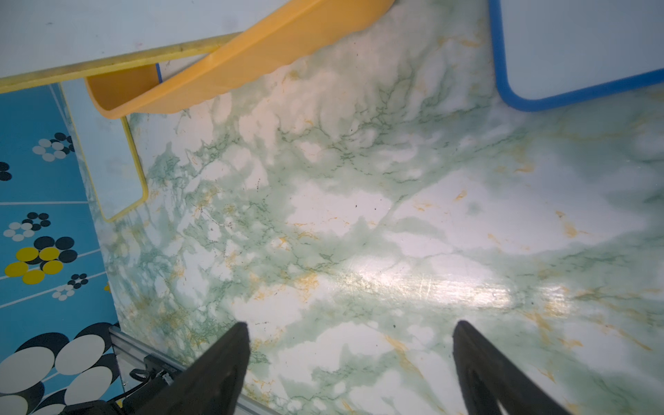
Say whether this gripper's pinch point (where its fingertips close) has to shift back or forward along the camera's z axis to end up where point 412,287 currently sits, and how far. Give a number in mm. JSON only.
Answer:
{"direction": "forward", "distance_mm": 89}

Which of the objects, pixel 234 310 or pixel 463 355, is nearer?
pixel 463 355

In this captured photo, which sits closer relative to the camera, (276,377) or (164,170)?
(276,377)

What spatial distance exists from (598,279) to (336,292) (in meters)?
0.179

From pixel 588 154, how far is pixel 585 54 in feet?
0.160

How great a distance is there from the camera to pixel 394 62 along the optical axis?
0.165m

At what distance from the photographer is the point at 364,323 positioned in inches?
8.29

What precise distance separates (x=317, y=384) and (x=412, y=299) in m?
0.153

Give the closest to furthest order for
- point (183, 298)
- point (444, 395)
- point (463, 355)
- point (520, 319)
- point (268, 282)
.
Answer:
point (463, 355) → point (520, 319) → point (444, 395) → point (268, 282) → point (183, 298)

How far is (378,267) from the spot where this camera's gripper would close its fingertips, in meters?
0.105

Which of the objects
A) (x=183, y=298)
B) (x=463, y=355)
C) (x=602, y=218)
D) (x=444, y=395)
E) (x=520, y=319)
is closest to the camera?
(x=463, y=355)

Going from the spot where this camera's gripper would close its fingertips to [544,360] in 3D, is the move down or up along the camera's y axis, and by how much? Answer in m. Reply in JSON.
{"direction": "down", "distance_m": 0.045}

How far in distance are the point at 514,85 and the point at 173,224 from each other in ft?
1.334

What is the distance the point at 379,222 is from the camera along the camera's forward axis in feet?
0.619

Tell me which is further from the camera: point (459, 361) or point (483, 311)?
point (483, 311)

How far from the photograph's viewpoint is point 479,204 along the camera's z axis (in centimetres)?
15.5

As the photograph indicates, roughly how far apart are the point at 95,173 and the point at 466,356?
0.628m

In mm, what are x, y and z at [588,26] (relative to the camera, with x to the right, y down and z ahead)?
(127, -85, 119)

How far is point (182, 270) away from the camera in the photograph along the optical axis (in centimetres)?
34.1

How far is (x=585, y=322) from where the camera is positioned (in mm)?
139

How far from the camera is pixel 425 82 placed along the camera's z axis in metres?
0.158

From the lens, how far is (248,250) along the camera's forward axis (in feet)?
0.879

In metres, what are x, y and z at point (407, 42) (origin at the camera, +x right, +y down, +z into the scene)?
(0.046, -0.104, 0.159)

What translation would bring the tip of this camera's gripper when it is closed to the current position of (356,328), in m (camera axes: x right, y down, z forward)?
(0.014, 0.057, 0.120)

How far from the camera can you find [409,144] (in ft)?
0.554

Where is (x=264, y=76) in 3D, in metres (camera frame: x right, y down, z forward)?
(-0.071, -0.112, 0.218)

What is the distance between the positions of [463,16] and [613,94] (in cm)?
8.8
